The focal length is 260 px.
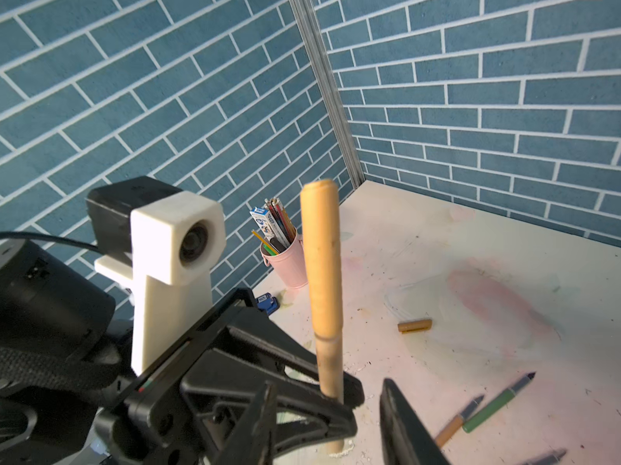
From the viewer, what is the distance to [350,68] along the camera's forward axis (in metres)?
0.619

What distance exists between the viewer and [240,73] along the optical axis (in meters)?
0.573

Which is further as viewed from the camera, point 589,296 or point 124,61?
point 124,61

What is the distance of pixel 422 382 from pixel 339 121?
0.614 m

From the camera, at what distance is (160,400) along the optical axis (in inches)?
4.50

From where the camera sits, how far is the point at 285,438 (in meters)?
0.131

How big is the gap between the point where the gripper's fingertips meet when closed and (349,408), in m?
0.044

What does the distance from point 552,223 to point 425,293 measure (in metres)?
0.268

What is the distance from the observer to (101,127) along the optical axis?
47.0cm

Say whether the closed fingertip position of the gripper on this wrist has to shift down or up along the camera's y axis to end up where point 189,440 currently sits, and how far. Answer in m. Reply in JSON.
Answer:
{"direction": "down", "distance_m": 0.045}

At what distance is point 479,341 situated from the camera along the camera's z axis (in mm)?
398

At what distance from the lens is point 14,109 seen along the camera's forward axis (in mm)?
408

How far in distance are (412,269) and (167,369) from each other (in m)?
0.495

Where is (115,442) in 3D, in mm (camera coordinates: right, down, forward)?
(-86, 87, 116)

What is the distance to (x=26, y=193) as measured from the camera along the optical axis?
0.439m

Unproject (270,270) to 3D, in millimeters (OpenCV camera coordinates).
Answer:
(-112, 104, 760)

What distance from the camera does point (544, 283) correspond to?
417 millimetres

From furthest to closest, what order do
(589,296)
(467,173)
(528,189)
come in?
(467,173) > (528,189) > (589,296)

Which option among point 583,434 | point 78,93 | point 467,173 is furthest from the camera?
point 467,173

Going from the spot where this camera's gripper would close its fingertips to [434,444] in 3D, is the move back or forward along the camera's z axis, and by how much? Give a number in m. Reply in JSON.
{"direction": "back", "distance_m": 0.031}

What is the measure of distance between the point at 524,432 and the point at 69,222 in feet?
2.479

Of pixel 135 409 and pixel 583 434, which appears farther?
pixel 583 434

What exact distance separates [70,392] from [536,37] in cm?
59.0

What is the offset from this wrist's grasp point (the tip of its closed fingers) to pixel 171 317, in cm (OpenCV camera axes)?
(-7.5, -1.3, 4.1)

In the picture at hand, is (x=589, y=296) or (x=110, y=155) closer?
(x=589, y=296)

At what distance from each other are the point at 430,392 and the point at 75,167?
669 mm

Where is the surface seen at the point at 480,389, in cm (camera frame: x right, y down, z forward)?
(24.3, 20.9, 35.6)
